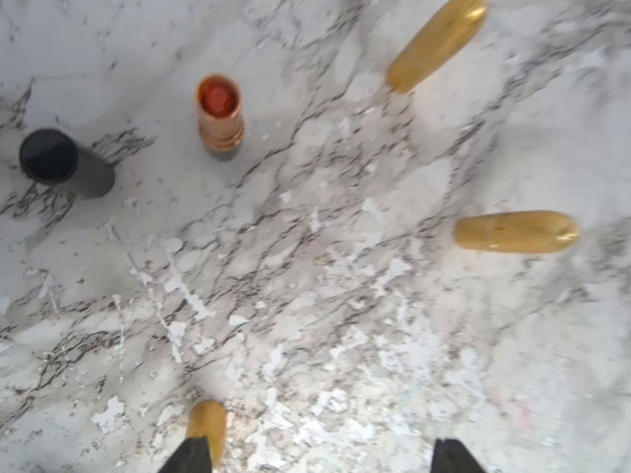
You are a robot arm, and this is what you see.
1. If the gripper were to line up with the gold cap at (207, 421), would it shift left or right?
left
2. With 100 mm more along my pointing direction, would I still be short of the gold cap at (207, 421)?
No
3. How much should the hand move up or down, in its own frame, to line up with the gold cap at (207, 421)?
Down by 70 mm
